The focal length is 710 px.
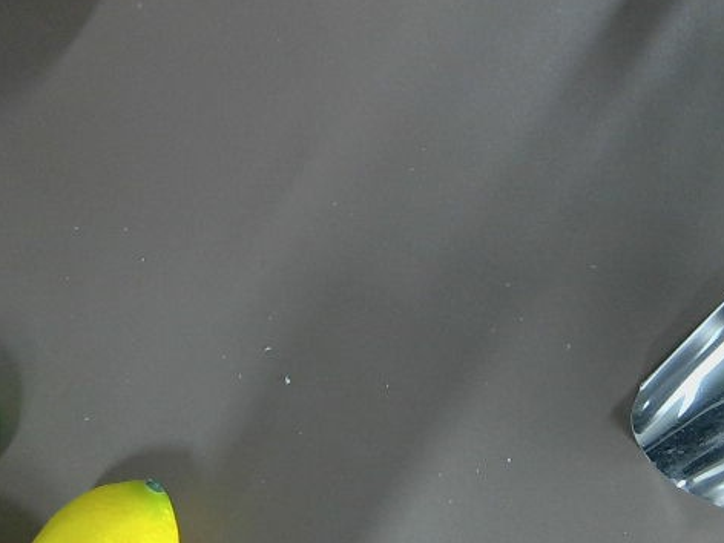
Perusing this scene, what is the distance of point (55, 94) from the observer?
401mm

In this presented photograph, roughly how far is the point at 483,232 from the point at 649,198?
0.281 feet

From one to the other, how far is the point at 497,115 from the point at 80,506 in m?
0.281

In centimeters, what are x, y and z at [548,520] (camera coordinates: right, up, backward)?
(9.2, -12.4, -34.5)

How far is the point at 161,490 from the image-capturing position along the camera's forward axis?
1.146ft

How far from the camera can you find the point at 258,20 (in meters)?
0.393

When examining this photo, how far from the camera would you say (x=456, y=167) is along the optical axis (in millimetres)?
371

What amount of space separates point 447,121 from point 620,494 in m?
0.209

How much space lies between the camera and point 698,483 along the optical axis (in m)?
0.331

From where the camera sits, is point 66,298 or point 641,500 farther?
point 66,298

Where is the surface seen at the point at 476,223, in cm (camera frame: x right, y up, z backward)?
(5.9, 2.5, -36.6)

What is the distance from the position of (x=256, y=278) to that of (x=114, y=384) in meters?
0.094

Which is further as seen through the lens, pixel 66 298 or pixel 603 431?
pixel 66 298

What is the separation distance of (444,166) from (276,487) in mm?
187

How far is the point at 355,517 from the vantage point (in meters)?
0.356

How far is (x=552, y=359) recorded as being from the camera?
35.4cm

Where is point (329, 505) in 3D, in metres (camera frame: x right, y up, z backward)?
(-0.017, -0.119, -0.358)

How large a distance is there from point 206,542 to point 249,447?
53mm

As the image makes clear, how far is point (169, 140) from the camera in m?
0.390

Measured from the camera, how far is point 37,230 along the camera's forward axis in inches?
15.45
